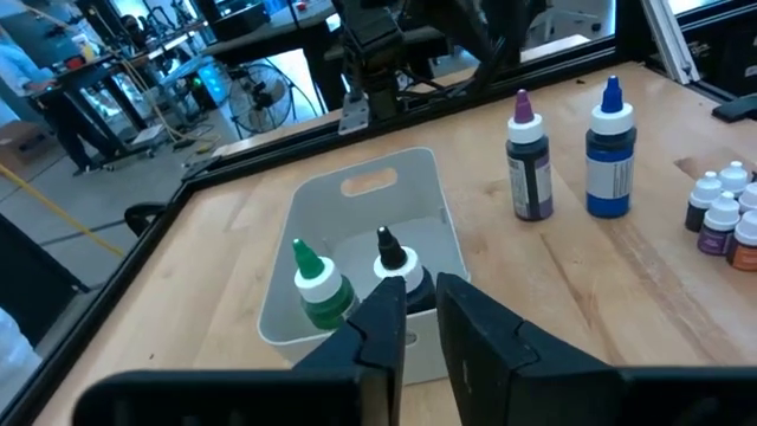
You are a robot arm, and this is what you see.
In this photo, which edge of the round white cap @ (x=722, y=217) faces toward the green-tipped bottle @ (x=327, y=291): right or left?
Left.
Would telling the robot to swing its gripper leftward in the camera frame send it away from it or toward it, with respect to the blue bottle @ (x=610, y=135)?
Away from it.
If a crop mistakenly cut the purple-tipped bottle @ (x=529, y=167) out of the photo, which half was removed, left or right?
Right.
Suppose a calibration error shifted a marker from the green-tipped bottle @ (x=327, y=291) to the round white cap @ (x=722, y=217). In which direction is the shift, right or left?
Right.
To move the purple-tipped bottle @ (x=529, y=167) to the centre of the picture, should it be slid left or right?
Left.
